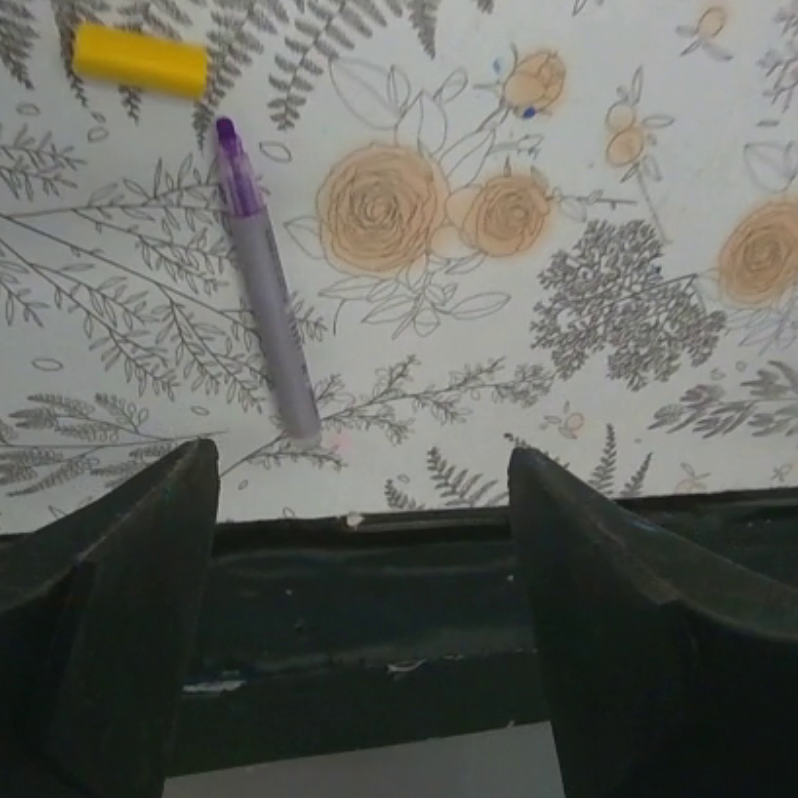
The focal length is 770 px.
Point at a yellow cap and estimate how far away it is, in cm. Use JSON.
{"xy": [133, 59], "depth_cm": 18.1}
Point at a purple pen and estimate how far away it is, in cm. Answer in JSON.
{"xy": [246, 205], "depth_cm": 20.5}
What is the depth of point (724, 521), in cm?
34.2
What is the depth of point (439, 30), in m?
0.205
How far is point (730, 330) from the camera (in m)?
0.286
